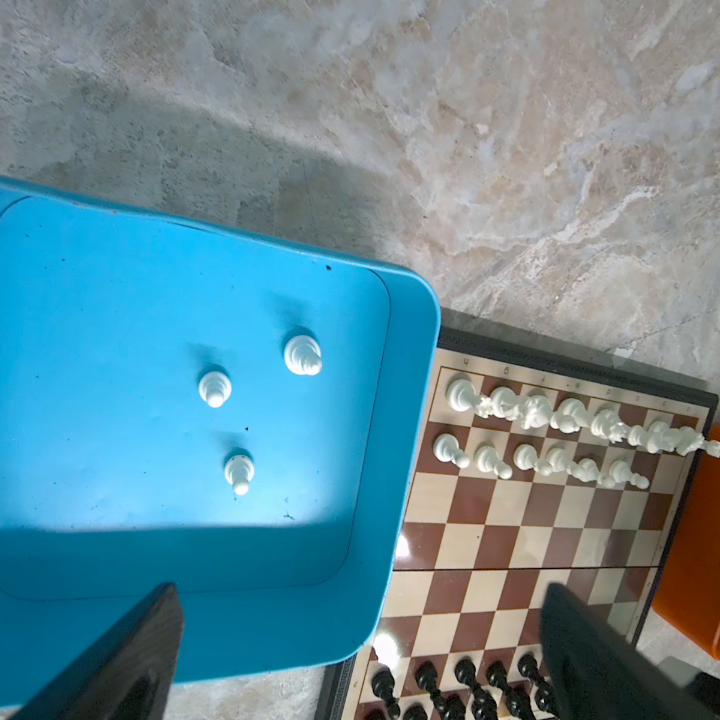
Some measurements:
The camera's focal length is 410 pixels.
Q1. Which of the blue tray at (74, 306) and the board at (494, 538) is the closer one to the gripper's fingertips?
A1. the blue tray

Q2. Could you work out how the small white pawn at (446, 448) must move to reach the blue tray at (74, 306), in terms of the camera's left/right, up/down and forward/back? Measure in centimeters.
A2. left by 17.9 cm, up by 7.0 cm and back by 5.9 cm

